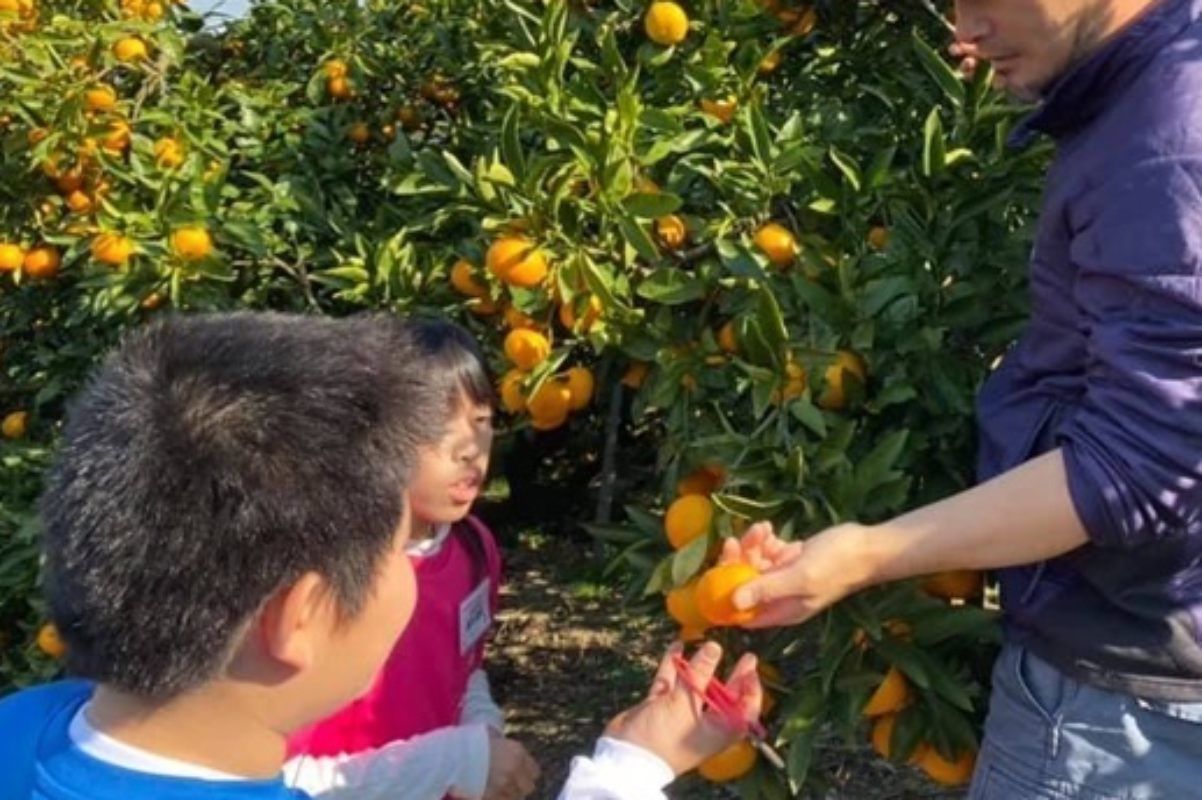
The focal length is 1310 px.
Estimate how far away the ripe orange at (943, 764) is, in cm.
155.5
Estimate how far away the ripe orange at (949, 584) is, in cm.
153.7
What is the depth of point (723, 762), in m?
1.572
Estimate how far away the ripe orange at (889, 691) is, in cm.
148.6
